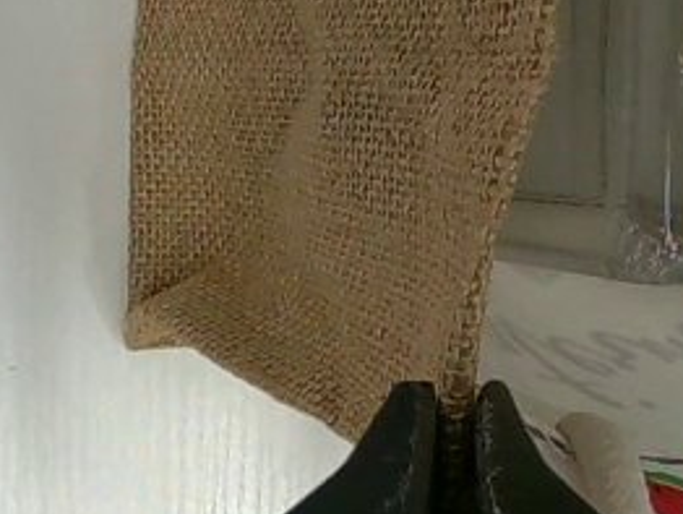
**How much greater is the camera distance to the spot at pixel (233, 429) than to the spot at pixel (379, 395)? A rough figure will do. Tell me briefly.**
Close to 0.13 m.

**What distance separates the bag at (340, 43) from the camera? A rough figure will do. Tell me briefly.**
About 0.17 m from the camera.

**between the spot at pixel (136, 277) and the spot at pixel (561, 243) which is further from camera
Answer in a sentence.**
The spot at pixel (136, 277) is further.

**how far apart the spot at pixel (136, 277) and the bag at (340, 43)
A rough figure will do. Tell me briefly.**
Roughly 0.11 m in a straight line.

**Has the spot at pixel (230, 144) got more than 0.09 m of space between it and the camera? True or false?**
true

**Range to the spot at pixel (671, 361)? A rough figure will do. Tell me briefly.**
Approximately 0.24 m.

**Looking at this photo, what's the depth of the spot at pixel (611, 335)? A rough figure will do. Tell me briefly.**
Roughly 0.24 m from the viewpoint.

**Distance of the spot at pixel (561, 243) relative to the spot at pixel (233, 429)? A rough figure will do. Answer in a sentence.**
It's about 0.16 m.

